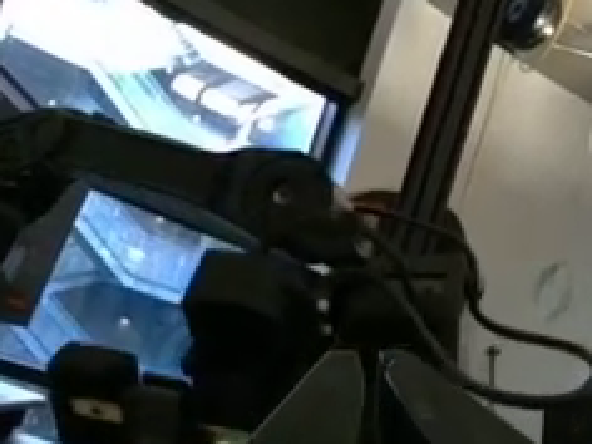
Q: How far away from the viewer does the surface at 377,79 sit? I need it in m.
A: 3.59 m
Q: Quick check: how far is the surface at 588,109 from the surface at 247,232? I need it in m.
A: 3.52 m
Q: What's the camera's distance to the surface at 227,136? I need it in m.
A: 3.60 m
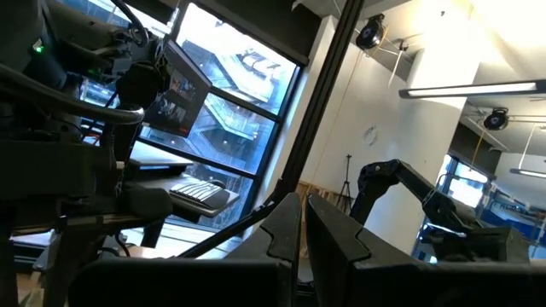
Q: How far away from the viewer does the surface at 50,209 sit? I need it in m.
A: 0.20 m
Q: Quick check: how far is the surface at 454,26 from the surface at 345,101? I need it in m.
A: 1.32 m
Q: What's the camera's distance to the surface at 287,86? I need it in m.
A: 3.59 m
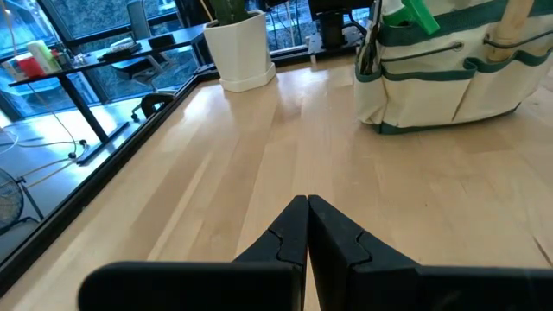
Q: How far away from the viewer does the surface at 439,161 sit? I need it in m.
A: 0.30 m
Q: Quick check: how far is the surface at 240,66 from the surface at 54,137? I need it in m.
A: 3.62 m
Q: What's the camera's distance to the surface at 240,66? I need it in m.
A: 0.59 m
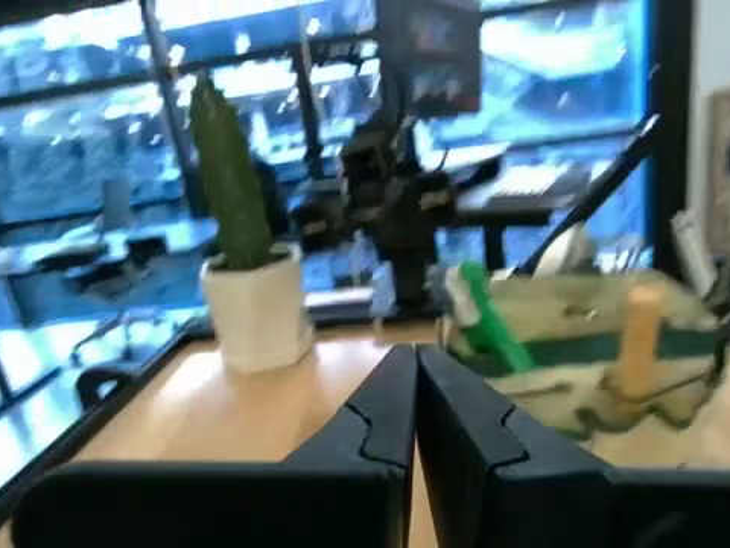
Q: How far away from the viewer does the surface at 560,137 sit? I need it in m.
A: 3.23 m
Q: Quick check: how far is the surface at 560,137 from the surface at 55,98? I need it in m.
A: 3.44 m
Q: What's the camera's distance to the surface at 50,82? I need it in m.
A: 3.36 m
